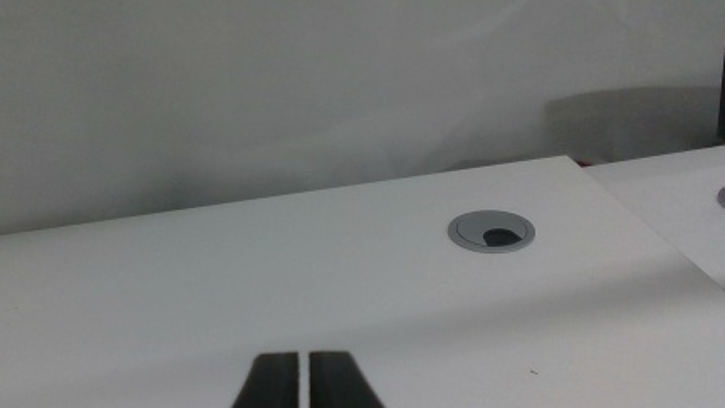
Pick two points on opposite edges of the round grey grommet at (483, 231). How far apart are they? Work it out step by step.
Actual span ≈ 5.7 cm
Edge pixels: (448, 231), (534, 231)
Span in the image = 534 − 448 = 86 px
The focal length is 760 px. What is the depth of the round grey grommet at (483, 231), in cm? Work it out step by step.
Depth = focal length × actual span / span in the image = 760 × 5.7 / 86 = 50.4 cm
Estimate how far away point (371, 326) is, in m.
0.44
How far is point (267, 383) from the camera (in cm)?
10.4
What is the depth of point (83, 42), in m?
0.54
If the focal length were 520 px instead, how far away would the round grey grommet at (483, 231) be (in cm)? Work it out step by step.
Depth = focal length × actual span / span in the image = 520 × 5.7 / 86 = 34.5 cm
